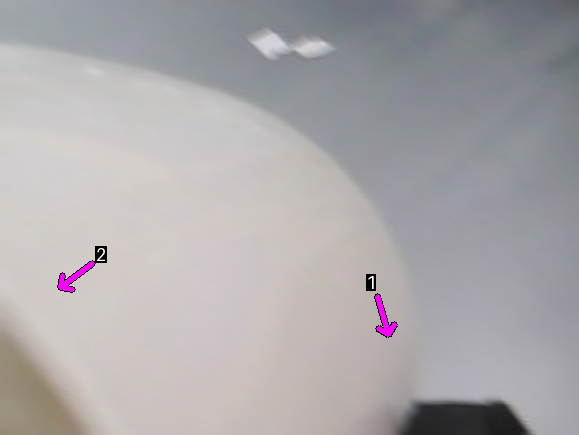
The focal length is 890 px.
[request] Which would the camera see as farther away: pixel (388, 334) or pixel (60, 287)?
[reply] Pixel (388, 334).
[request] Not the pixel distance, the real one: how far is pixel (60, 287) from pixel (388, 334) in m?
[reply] 0.051 metres.
